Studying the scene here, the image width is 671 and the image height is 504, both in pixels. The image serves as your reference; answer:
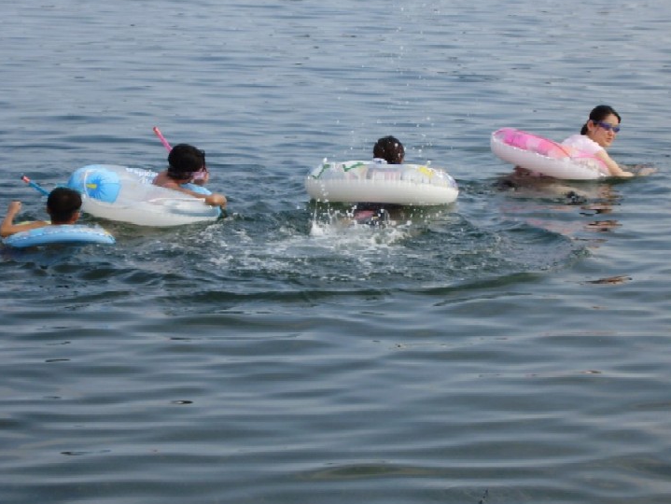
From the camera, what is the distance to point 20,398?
12589 millimetres

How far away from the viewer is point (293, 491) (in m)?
10.8

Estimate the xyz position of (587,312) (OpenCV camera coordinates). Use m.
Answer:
(1.56, 0.37, 15.34)

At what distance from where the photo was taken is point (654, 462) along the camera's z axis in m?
11.5

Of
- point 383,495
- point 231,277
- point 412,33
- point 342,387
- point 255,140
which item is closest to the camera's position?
point 383,495

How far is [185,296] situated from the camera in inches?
605

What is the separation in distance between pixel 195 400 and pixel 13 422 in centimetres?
101

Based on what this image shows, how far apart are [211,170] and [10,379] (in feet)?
31.7

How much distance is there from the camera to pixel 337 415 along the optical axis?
1222 cm

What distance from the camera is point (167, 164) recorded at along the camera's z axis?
23697mm

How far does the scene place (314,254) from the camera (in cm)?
1695

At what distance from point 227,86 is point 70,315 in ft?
52.0

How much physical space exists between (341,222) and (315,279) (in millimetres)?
3024

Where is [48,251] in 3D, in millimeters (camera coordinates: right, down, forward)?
(-1960, -3, 16876)

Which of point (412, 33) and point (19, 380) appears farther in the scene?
point (412, 33)

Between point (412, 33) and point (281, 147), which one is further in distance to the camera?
point (412, 33)

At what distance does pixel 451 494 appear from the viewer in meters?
10.8

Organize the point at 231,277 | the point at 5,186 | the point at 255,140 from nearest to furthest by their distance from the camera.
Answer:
1. the point at 231,277
2. the point at 5,186
3. the point at 255,140

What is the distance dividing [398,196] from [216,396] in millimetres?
6941

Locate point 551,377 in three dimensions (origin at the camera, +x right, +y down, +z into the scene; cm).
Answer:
(116, 68, 1333)

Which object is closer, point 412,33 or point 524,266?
point 524,266

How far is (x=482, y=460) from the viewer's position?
1136 cm

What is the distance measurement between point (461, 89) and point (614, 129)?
8.56 metres
